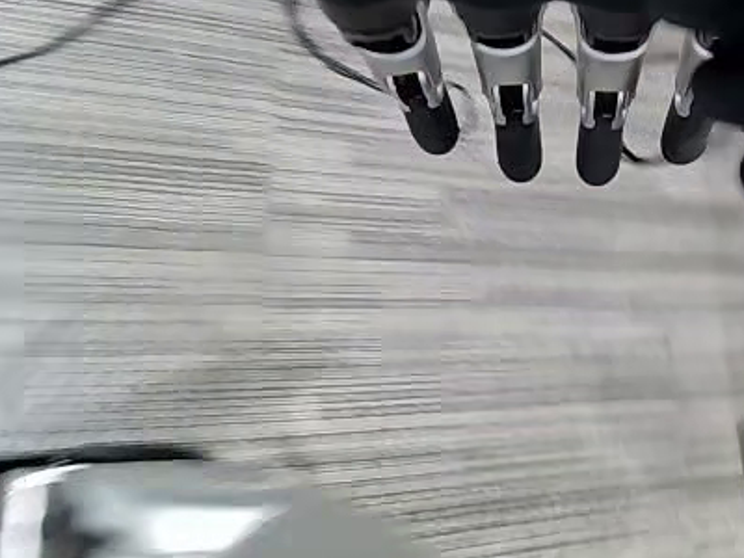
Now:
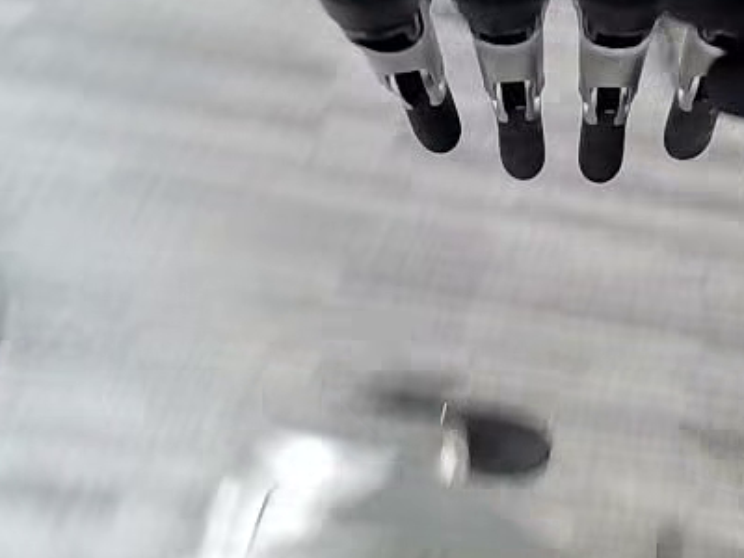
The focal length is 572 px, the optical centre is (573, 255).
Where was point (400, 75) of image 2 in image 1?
on the gripper
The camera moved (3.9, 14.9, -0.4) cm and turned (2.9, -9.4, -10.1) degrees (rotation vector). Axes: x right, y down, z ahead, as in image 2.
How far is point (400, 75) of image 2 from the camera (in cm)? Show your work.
Same point in image 1: it moves with the camera, so can't triangulate
Depth ≈ 13.8 cm
